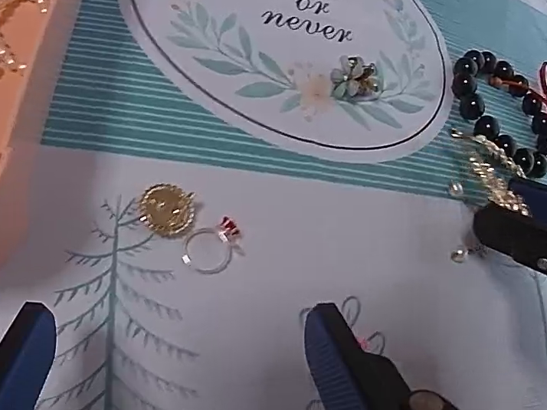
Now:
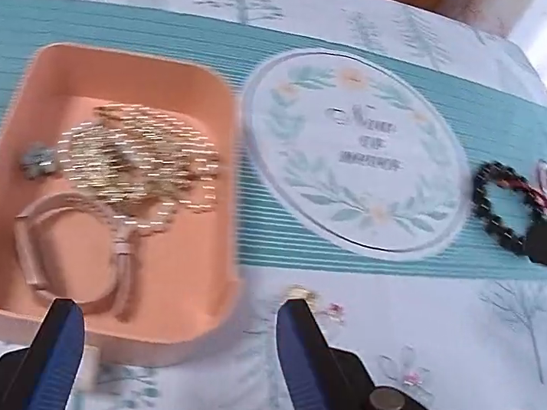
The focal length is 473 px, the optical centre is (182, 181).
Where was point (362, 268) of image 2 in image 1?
[280, 167]
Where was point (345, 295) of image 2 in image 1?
[246, 205]
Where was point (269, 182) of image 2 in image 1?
[146, 41]
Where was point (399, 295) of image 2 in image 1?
[340, 212]
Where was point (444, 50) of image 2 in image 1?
out of view
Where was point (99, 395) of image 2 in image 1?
out of view
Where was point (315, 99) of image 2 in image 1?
out of view
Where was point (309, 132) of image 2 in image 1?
out of view
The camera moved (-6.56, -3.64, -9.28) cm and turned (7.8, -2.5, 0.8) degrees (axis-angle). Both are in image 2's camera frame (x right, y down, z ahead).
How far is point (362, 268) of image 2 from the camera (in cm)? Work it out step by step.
Match in image 1: (280, 167)
Lens distortion: too large to triangulate
Depth by eye ~ 28.4 cm
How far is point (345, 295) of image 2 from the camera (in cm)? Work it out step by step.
Match in image 1: (246, 205)
Lens distortion: too large to triangulate
Depth by eye ~ 27.1 cm
